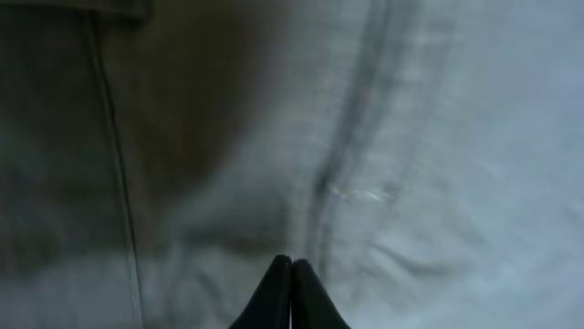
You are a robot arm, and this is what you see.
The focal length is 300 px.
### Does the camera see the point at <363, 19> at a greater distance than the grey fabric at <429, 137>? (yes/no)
no

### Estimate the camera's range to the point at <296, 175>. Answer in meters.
The camera is 0.112 m from the point at <296, 175>.

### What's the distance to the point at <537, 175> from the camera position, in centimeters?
About 14.1 cm from the camera.

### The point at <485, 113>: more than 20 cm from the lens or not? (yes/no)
no

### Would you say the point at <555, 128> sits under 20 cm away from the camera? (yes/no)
yes

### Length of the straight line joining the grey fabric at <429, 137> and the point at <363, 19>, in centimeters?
~5.4 cm

